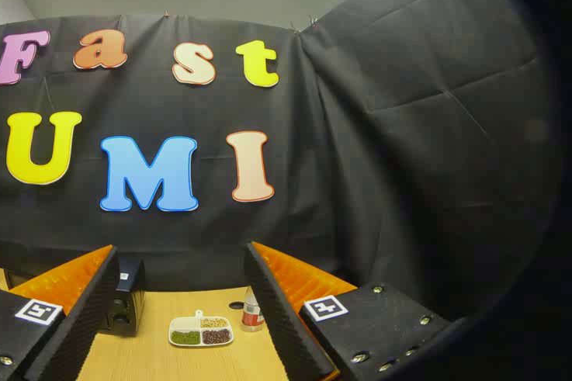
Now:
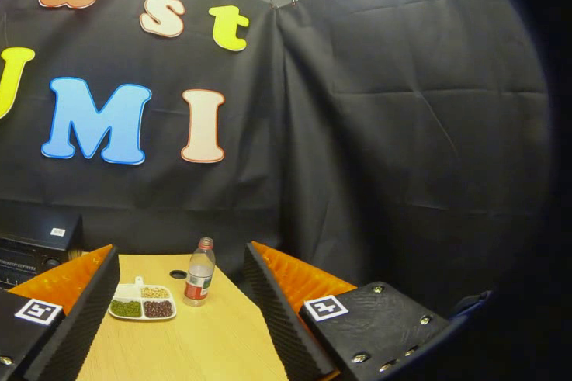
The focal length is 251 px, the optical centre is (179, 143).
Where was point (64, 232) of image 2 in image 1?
[128, 276]
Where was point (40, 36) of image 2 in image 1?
[83, 98]
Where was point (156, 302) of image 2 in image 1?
[214, 330]
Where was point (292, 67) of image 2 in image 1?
[326, 91]
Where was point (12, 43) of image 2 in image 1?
[57, 107]
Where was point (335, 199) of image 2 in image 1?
[386, 217]
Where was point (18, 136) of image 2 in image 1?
[77, 194]
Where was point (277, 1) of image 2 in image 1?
[298, 25]
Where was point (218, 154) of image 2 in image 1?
[268, 191]
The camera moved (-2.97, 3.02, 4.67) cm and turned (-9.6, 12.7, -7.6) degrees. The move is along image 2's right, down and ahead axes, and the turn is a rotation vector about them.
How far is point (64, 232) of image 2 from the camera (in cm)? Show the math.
In image 1: (128, 276)
Lens distortion: too large to triangulate
Depth by eye: about 48.0 cm
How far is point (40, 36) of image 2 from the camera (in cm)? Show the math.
In image 1: (83, 98)
Lens distortion: too large to triangulate
Depth by eye: about 70.5 cm
